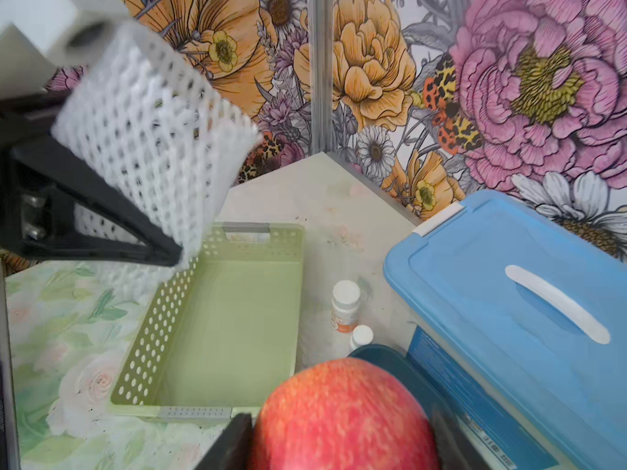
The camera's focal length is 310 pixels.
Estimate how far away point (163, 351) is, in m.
0.44
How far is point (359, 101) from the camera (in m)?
0.71
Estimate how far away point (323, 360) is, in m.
0.47
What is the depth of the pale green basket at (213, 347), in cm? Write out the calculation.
Physical size ≈ 21.7 cm
Edge pixels: (145, 315), (297, 329)
Size in pixels = √((297 - 145)² + (329 - 315)²) = 153 px
Depth = focal length × physical size / size in pixels = 310 × 21.7 / 153 = 44.0 cm
